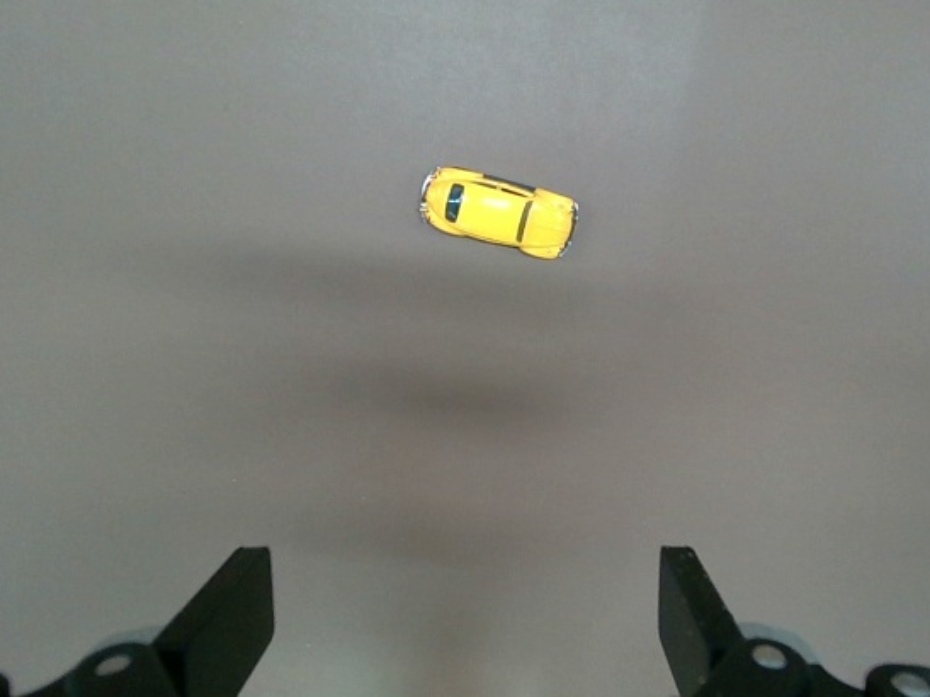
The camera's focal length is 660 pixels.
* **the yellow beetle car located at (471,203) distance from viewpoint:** 0.45 m.
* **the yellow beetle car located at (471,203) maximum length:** 0.11 m.
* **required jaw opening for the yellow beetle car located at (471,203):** 0.04 m.
